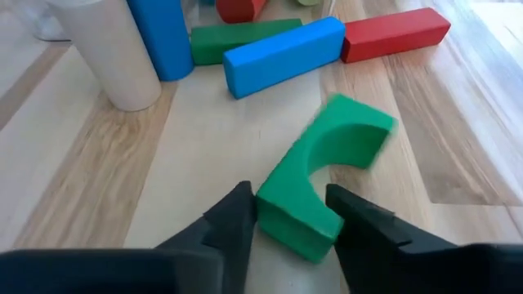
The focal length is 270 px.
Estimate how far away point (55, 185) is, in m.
0.12
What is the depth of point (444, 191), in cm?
12.0
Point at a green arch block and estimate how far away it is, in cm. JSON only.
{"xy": [341, 140], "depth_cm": 11.3}
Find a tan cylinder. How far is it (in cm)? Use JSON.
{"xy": [96, 21], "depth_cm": 11.2}
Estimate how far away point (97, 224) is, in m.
0.11
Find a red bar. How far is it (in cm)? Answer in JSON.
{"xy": [386, 35], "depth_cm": 16.8}
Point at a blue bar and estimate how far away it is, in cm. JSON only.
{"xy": [264, 62], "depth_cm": 14.6}
